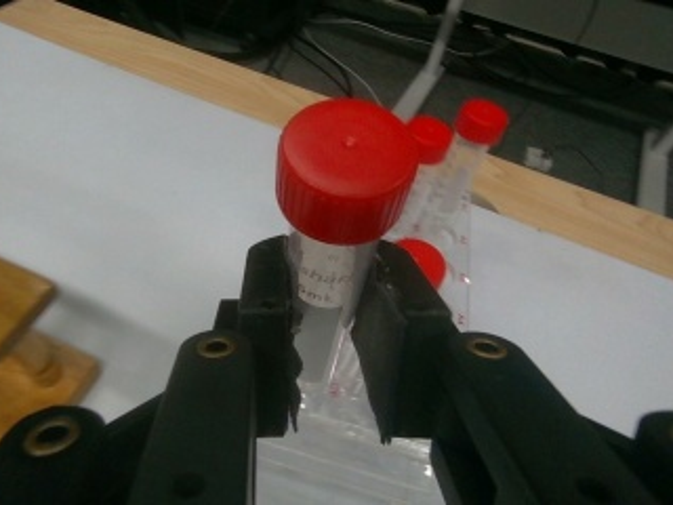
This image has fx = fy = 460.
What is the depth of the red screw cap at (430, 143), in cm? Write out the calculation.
True size ≈ 2.0 cm
Endpoints: (430, 116), (430, 163)
Apparent size = 163 − 116 = 47 px
Distance from the camera = focal length × true size / apparent size = 460 × 2.0 / 47 = 19.6 cm
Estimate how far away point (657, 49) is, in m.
1.294
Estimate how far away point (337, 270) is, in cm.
7.5
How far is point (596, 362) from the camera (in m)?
0.274
